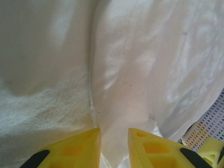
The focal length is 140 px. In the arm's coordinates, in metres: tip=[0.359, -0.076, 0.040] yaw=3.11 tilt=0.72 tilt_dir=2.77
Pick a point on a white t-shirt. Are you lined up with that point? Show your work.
White t-shirt: pixel (140, 70)
Going straight down, the gripper lands at: (102, 122)
Offset right in the image ≈ 0.038 m
Offset up in the image ≈ 0.028 m
Image right, in the arm's axes = (cos(yaw), sin(yaw)) = (cos(3.11), sin(3.11)) = (-1.000, 0.032)
Image up, in the arm's axes = (-sin(yaw), cos(yaw)) = (-0.032, -1.000)
Move = offset right × image right + offset up × image up = 0.038 × (-1.000, 0.032) + 0.028 × (-0.032, -1.000) = (-0.039, -0.027) m
New position = tip + move = (0.359, -0.076) + (-0.039, -0.027) = (0.320, -0.103) m
Distance to move = √((-0.039)² + (-0.027)²) = 0.047 m
Lined up (within 0.02 m)? 0.047 ≥ 0.02, so no
